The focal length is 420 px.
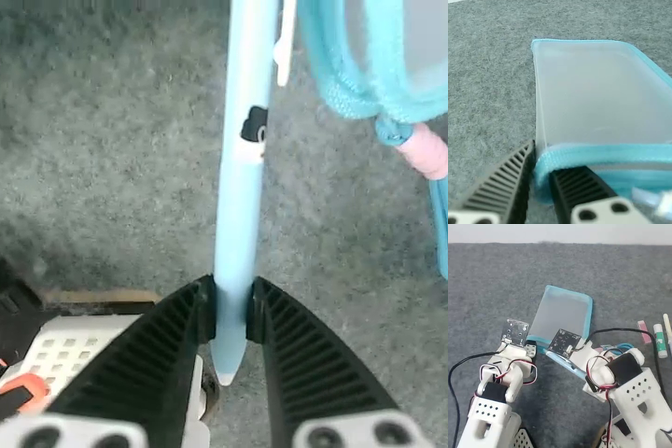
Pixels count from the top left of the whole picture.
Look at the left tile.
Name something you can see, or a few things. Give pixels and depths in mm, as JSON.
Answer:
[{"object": "light blue pen", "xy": [240, 177], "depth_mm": 118}]

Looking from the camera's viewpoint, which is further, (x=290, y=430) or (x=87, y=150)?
(x=87, y=150)

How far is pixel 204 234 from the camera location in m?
0.225

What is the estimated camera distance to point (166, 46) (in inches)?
7.75

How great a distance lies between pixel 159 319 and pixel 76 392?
0.029 m

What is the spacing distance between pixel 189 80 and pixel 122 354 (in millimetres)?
143

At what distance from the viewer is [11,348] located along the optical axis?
0.790ft

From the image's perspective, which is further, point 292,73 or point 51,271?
point 51,271

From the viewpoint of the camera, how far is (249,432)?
26.5 cm

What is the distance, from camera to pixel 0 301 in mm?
228

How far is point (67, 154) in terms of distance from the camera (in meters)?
0.213

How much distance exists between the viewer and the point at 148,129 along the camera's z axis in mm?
209

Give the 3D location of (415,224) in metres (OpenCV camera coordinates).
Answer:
(0.104, 0.000, 0.222)

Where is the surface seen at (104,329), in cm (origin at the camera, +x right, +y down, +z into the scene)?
(-6.1, 5.4, 22.5)

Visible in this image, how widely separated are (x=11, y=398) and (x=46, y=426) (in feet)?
0.562

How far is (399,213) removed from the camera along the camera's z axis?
0.720 ft

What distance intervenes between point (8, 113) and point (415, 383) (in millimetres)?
270
